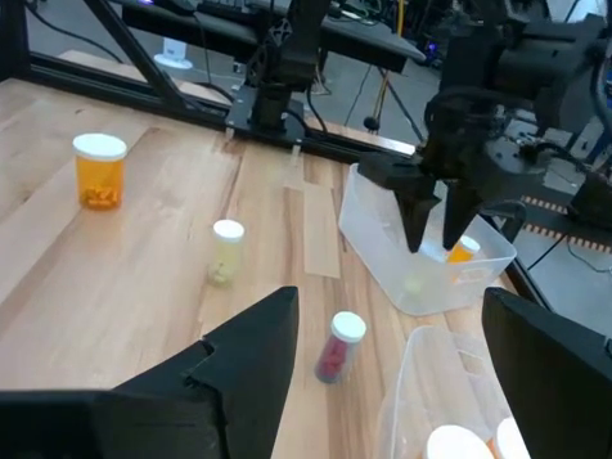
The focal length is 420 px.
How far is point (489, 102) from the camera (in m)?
0.344
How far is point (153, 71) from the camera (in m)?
0.608
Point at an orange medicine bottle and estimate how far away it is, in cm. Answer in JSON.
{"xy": [100, 149], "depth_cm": 39.3}
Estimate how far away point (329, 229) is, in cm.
53.2
